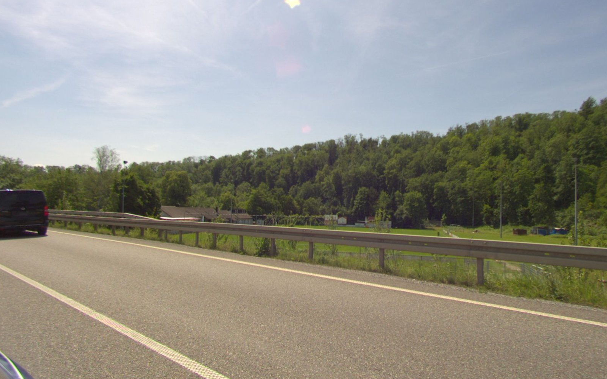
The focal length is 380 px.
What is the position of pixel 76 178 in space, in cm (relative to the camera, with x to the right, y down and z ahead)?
(-4286, -201, 7419)

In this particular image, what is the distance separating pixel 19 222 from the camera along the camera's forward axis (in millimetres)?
14546

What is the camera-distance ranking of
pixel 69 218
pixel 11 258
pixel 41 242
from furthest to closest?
pixel 69 218 > pixel 41 242 > pixel 11 258

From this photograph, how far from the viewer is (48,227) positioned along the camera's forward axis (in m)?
15.1

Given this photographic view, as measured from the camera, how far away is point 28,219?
48.3 feet

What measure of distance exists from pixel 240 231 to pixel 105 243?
19.3 ft

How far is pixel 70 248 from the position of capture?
12317 mm

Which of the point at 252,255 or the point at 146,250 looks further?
the point at 252,255

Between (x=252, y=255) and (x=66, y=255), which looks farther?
(x=252, y=255)

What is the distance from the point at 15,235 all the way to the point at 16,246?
169cm

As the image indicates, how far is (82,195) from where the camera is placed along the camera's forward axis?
72.9 meters

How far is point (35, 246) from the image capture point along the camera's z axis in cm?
1281

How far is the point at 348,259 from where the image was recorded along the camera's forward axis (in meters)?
53.0

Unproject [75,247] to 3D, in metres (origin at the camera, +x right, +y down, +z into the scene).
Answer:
(-7.11, 1.78, 12.25)

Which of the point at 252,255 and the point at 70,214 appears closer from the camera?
the point at 70,214

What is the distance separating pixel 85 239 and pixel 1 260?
5.28m

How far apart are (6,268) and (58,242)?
5.79 metres

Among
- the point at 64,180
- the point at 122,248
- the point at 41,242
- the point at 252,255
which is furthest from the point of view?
the point at 64,180

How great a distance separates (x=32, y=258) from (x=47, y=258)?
36 cm

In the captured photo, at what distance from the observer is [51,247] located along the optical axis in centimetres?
1250

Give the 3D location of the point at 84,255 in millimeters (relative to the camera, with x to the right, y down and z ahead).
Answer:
(-5858, 1723, 10519)

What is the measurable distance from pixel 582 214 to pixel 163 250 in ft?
43.3

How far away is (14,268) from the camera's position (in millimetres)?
8650
